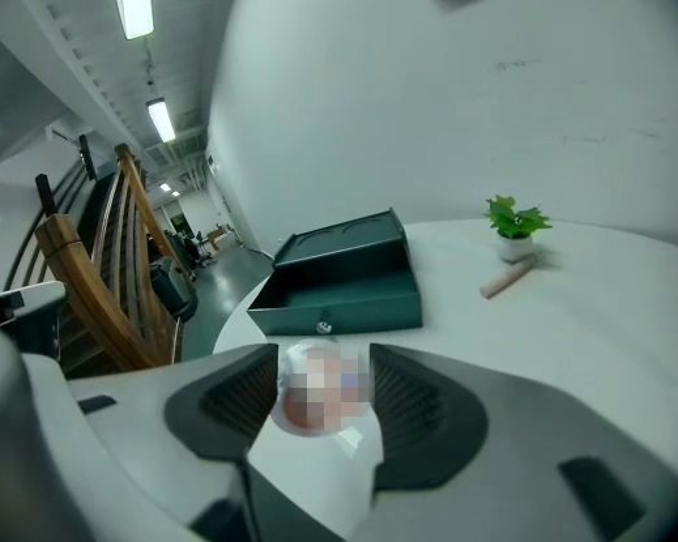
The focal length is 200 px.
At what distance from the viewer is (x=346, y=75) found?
42.6 cm

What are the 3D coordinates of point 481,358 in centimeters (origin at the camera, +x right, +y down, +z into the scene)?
(14.4, 9.1, 17.3)

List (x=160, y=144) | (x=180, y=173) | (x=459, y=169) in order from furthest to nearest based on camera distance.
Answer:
(x=180, y=173) → (x=160, y=144) → (x=459, y=169)

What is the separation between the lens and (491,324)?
0.198 meters

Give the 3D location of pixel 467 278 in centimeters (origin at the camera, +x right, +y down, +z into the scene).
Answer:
(19.2, 1.5, 27.2)

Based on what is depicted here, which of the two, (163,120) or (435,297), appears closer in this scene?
(435,297)

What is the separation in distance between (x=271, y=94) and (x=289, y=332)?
1.097 metres

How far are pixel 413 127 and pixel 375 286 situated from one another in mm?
418

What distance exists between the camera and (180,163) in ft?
10.390

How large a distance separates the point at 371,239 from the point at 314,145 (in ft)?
2.127

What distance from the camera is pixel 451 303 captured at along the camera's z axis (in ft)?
0.808

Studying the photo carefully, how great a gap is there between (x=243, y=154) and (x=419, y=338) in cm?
188.7

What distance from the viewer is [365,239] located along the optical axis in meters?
0.329

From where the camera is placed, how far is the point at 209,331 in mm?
1626

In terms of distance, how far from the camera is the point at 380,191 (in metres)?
0.615

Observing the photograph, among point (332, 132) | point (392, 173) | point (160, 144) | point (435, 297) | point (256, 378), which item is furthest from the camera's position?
point (160, 144)

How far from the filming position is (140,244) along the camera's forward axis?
1484 millimetres

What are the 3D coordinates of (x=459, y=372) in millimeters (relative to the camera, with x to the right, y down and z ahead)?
(49, 42, 70)

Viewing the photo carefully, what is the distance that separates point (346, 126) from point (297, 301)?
22.96 inches

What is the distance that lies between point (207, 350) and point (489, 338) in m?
1.835

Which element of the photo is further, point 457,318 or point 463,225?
point 463,225

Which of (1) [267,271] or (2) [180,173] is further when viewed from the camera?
(2) [180,173]

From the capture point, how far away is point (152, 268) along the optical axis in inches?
61.94
